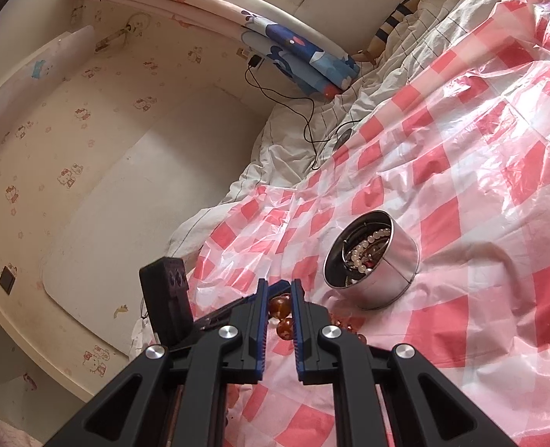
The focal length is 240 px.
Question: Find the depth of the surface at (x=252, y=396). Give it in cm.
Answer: 26.1 cm.

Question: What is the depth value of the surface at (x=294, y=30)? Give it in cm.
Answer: 67.5 cm.

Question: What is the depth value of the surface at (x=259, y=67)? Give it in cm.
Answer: 96.6 cm.

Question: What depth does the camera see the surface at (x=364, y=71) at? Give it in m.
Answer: 0.675 m.

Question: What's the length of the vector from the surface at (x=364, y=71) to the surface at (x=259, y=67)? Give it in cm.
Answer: 53.2 cm.

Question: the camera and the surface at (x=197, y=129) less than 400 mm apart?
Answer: No.

